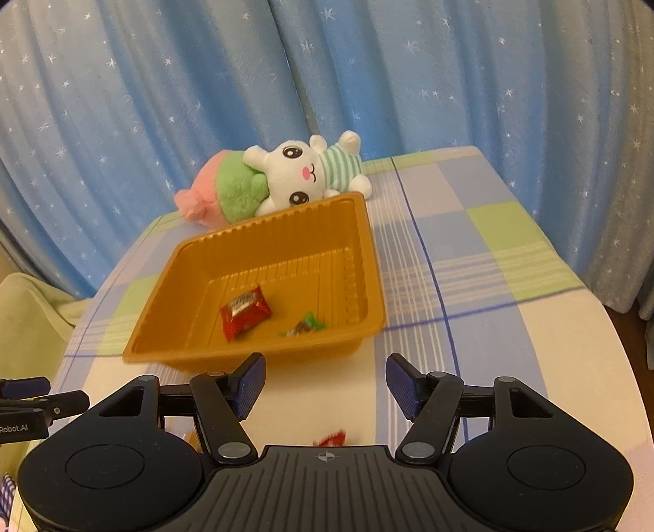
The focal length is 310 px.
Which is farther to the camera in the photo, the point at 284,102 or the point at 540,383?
the point at 284,102

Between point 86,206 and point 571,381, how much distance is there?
1168 mm

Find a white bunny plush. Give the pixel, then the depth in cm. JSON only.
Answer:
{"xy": [306, 172], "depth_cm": 46.1}

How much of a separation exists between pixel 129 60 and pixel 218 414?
2.707ft

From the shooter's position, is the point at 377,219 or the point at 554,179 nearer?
the point at 377,219

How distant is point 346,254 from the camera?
1.307ft

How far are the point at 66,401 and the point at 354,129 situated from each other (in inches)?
27.66

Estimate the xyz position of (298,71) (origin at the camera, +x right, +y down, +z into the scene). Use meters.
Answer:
(-0.056, -0.397, 0.549)

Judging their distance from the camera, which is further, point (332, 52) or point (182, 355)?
point (332, 52)

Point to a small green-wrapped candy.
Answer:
(303, 325)

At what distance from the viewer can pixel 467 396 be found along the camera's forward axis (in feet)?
0.27

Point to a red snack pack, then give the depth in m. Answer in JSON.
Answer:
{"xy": [244, 315], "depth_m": 0.332}

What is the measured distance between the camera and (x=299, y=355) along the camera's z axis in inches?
11.04

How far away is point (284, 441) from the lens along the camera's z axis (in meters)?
0.24

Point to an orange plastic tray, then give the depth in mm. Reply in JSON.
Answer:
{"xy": [167, 322], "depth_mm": 346}

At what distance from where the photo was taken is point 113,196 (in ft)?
2.55

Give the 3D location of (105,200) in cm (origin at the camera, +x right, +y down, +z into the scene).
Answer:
(-68.4, -21.5, 78.3)

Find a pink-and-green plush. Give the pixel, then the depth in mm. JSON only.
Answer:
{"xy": [226, 190], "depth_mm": 464}

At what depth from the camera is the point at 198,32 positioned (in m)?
0.53

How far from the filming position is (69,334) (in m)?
0.99

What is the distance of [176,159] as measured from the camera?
2.308 ft

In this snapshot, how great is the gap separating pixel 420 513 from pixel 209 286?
44.1 cm
